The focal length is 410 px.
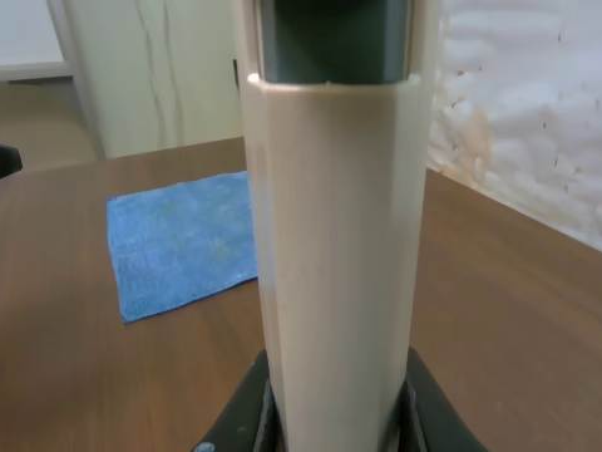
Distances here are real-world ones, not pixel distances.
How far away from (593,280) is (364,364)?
1.475ft

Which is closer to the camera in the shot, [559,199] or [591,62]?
[591,62]

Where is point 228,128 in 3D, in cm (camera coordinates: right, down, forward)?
(-29.0, -39.7, 171.3)

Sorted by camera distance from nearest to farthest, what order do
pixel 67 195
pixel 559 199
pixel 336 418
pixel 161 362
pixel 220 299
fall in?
pixel 336 418, pixel 161 362, pixel 220 299, pixel 559 199, pixel 67 195

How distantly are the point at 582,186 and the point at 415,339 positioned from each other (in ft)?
0.96

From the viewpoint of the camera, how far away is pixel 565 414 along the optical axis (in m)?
0.28

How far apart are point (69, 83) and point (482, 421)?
1.45 m

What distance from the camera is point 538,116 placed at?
488 mm

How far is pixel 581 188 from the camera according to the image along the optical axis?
0.46 m

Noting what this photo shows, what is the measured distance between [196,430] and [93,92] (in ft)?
4.50

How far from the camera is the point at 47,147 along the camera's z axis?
1.36m

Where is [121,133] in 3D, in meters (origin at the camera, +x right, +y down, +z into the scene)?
(-0.624, -0.322, 1.487)

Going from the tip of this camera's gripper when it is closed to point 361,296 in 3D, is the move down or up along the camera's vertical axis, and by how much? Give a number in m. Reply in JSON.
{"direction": "up", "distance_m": 0.021}

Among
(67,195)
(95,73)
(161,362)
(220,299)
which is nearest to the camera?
(161,362)

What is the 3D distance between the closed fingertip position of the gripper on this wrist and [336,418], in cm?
3.1

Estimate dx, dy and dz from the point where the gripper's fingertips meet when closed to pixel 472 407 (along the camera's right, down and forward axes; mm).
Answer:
(116, 101, 189)

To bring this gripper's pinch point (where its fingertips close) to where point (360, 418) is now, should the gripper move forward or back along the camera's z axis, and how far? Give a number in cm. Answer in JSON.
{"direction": "back", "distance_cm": 3.1}

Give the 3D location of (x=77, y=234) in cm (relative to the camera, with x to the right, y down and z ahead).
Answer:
(-28.3, 1.0, 54.5)

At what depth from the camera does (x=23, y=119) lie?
1.30 m

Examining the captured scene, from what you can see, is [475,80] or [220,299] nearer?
[220,299]

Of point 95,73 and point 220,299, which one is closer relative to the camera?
point 220,299

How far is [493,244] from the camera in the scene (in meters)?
0.47

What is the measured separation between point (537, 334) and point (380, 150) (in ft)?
1.21

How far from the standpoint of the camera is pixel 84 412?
309mm

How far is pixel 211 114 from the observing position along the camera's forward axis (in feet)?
5.41

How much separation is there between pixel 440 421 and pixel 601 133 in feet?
1.62

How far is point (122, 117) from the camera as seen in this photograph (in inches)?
57.84
